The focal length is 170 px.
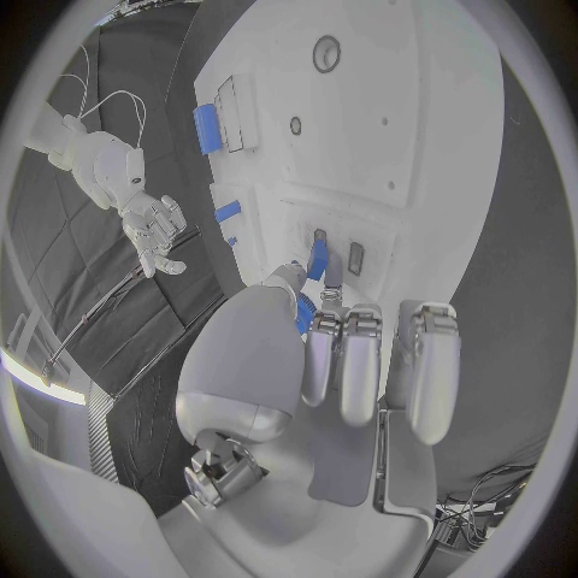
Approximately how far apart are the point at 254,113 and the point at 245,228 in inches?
5.35

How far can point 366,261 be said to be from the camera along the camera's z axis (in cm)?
12.1

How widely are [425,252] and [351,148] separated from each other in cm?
7.5

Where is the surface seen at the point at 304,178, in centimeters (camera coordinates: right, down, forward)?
(1.1, -7.8, 12.9)

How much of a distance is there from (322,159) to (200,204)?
0.481m

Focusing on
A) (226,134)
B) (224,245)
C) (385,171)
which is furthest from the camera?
(224,245)

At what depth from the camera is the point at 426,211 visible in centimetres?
7.6

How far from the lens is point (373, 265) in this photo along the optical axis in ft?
0.386

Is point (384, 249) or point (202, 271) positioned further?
point (202, 271)

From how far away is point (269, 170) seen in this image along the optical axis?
0.164 m

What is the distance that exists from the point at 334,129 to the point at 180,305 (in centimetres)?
128.8

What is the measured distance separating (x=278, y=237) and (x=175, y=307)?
116.9cm

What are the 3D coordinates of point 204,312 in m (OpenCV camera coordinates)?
(-0.697, 0.140, 1.192)

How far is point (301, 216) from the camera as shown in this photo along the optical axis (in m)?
0.150

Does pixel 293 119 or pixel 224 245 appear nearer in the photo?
pixel 293 119

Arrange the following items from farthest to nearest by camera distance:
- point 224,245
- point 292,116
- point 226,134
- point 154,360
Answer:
point 154,360, point 224,245, point 226,134, point 292,116

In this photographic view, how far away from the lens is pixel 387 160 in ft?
0.250

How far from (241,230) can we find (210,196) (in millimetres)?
189

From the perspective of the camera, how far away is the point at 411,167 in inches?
2.73

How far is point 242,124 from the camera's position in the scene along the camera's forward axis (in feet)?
0.444

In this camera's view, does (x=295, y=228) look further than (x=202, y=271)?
No

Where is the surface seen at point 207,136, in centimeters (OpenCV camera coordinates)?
(-12.3, -18.1, 18.1)

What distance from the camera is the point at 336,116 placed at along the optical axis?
0.082 metres
